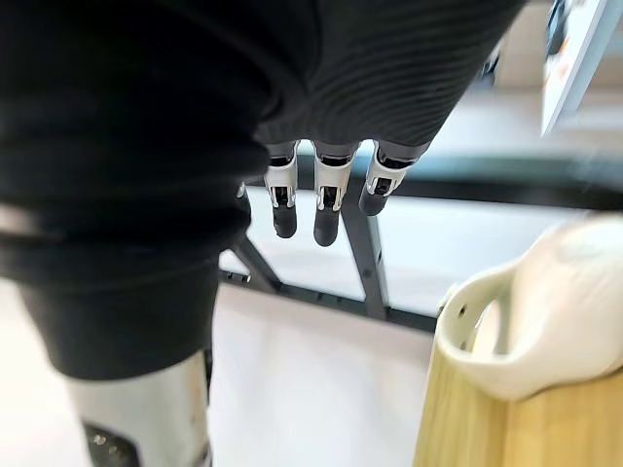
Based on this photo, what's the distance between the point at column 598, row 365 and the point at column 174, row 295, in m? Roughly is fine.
0.24 m
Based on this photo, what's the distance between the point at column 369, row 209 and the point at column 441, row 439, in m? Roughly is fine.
0.29 m
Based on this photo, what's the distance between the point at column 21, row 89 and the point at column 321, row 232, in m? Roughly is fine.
0.15 m
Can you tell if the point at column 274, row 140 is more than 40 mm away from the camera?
yes
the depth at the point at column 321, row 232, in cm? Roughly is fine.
17 cm
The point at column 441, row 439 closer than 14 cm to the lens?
no
